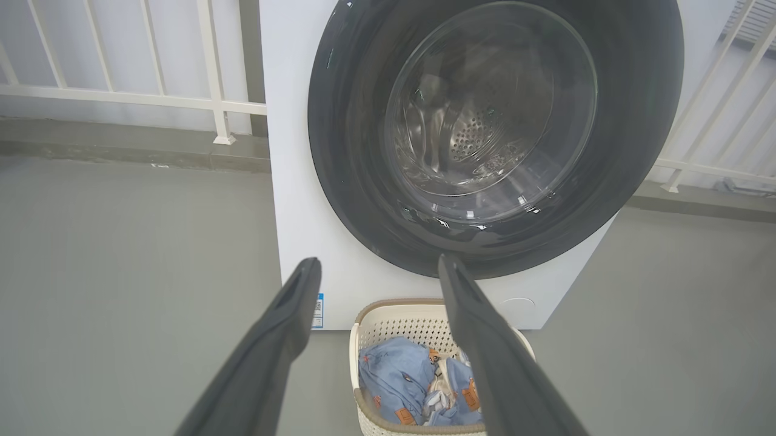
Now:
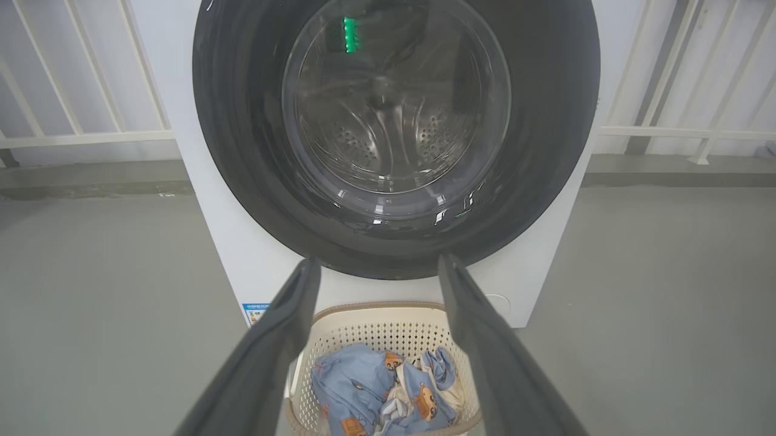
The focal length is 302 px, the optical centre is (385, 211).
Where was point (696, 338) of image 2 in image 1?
[676, 346]
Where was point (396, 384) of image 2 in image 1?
[437, 377]
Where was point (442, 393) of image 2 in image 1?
hidden
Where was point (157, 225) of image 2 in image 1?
[154, 198]
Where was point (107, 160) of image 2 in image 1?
[89, 120]
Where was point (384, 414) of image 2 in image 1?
[429, 405]
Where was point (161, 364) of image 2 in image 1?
[185, 350]
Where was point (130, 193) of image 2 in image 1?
[117, 160]
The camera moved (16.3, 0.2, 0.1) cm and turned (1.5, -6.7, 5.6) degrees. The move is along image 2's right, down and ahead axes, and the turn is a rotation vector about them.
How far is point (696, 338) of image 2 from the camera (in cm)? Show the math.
Match in image 1: (676, 346)
Lens distortion: too large to triangulate
Estimated depth ≈ 62.4 cm
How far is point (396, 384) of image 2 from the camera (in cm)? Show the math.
Match in image 1: (437, 377)
Lens distortion: small
With the camera's turn undone = (437, 377) rotated by (-1.5, 6.7, -5.6) degrees = (493, 385)
Disparity in x = 493 - 396 = 97 px
Pixels from centre = 493 - 385 = 108 px
Depth = (focal length · move right - pixels from centre · move ahead) / disparity = (302 · 16.3 - 108 · 0.1) / 97 = (4922.6 - 10.8) / 97 = 4911.8 / 97 = 50.6 cm
